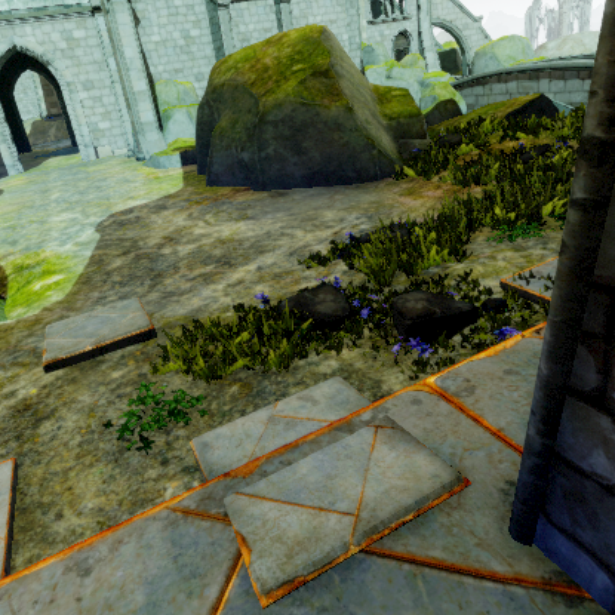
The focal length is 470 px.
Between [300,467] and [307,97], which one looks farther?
[307,97]

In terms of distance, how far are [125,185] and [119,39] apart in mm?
6191

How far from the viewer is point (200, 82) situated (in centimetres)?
2163

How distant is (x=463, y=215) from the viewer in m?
5.79

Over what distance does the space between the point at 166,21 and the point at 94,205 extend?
1380 cm

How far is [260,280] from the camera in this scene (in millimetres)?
5814

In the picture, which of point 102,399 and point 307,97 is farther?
point 307,97

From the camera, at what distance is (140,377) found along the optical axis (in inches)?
158

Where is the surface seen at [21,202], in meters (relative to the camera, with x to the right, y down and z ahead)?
(-8.19, -3.03, 12.76)

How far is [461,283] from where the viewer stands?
14.7ft

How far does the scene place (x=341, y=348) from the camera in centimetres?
392

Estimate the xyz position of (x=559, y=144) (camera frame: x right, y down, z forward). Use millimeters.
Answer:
(4317, -2853, 8185)

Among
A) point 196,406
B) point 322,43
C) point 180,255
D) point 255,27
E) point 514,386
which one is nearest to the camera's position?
point 514,386

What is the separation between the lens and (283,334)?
4.25 m

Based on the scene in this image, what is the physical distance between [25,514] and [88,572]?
90 cm

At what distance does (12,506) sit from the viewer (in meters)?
2.89

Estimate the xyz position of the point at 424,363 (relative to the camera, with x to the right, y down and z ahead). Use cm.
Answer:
(85, 39, 363)

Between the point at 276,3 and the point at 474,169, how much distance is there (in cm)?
1829

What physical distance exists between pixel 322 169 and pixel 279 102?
1.82m

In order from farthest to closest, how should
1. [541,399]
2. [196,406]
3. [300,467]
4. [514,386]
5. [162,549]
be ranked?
1. [196,406]
2. [514,386]
3. [300,467]
4. [162,549]
5. [541,399]

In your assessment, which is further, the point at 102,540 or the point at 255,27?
the point at 255,27

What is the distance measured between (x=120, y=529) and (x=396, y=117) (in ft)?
35.5

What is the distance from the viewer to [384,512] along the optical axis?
2343 mm
